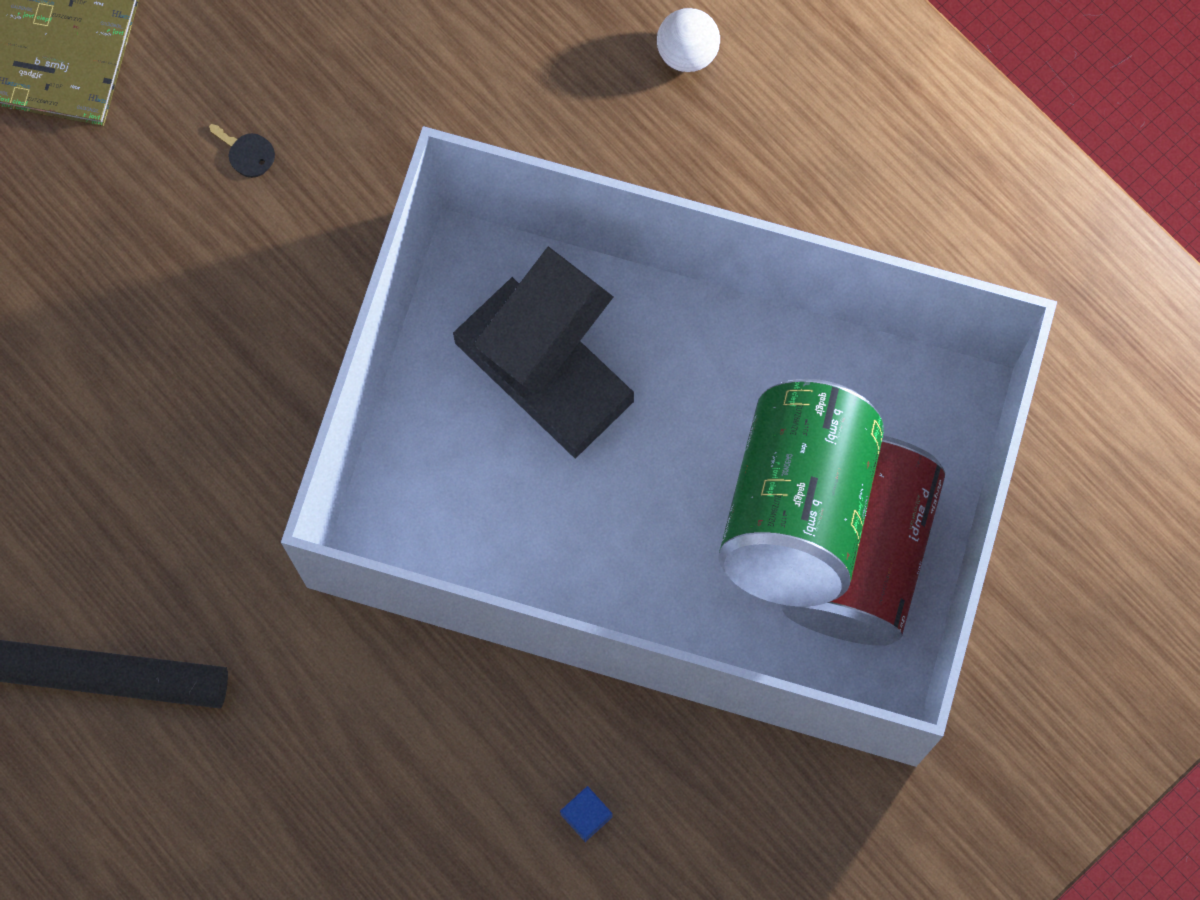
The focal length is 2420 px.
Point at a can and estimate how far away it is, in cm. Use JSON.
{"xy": [802, 493], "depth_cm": 131.6}
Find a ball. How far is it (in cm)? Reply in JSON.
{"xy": [688, 40], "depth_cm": 151.4}
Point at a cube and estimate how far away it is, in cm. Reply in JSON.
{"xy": [586, 814], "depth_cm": 140.2}
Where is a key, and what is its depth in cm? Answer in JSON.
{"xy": [247, 152], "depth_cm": 153.2}
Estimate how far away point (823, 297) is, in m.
1.472
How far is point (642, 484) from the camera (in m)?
1.474
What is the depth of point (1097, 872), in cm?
232.5
